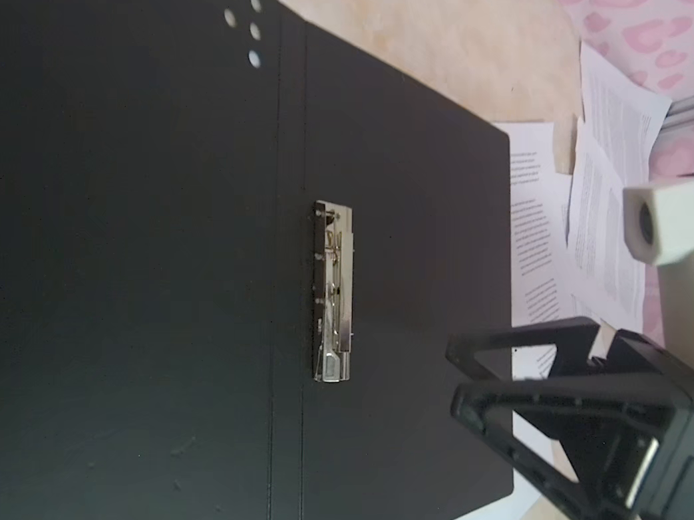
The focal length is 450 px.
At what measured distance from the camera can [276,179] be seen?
0.249 m

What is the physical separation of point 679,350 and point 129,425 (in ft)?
0.801

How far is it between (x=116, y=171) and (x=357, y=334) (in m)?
0.156

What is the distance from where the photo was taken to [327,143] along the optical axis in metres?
0.279

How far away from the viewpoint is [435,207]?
1.147ft

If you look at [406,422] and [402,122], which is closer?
[406,422]

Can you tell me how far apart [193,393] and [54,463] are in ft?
0.189

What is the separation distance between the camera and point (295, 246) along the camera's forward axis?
252 millimetres

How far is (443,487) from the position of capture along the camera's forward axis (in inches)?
12.55

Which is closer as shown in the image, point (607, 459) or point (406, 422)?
point (607, 459)

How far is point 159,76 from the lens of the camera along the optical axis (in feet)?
0.693

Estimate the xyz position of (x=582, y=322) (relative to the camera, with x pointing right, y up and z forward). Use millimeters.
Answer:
(126, -32, 238)

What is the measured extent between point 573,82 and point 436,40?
0.306 m

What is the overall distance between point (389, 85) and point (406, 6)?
7.2 cm

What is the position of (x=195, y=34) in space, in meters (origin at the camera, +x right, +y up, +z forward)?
(-0.074, 0.102, 0.227)

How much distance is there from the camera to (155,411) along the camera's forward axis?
0.190m

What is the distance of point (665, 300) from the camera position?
0.653ft

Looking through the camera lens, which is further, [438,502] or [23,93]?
[438,502]

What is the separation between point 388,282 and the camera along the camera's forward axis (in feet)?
0.992

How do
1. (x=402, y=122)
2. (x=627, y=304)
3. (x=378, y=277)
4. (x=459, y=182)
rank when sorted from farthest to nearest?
(x=627, y=304), (x=459, y=182), (x=402, y=122), (x=378, y=277)

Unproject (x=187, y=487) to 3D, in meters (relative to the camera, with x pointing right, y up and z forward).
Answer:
(-0.072, -0.097, 0.195)

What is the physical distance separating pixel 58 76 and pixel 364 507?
0.259 m

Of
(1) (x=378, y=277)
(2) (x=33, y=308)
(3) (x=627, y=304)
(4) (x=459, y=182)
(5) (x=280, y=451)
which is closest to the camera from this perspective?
(2) (x=33, y=308)
